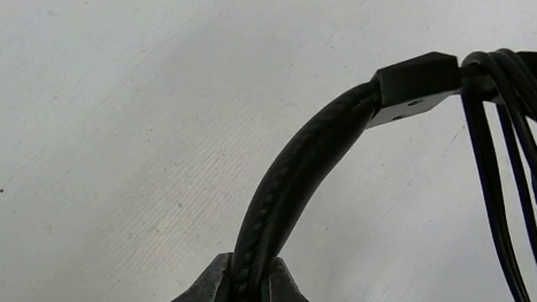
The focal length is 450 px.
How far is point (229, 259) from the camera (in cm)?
12.9
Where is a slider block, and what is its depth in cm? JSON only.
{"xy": [414, 80], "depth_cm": 13.2}
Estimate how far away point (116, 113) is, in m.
0.33
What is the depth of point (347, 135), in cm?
12.9
